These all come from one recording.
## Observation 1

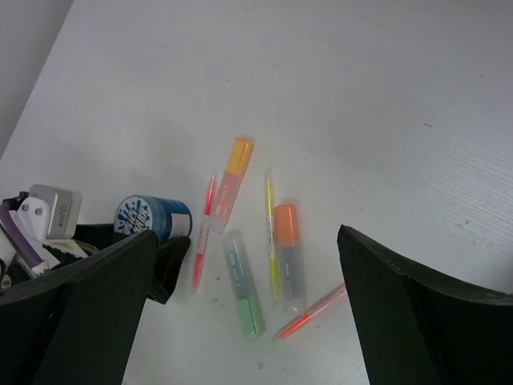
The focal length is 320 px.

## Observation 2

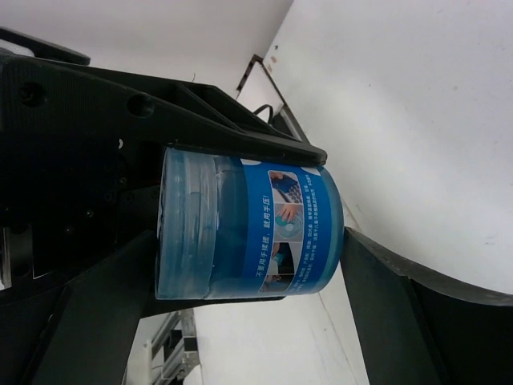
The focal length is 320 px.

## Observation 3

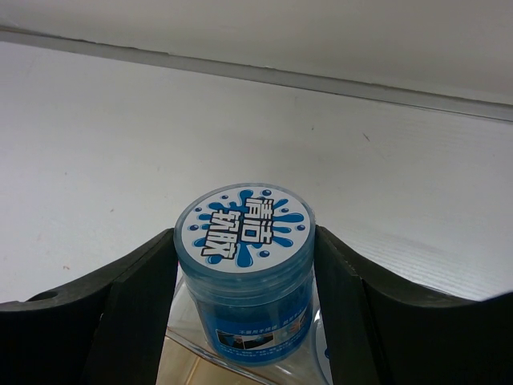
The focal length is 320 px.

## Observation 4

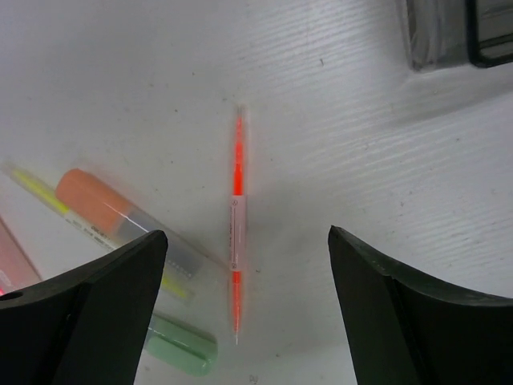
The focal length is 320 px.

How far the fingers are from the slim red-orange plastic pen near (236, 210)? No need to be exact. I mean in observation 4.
5 cm

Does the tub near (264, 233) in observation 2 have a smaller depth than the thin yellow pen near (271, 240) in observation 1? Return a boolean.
True

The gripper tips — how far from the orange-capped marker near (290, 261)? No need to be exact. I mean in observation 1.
20 cm

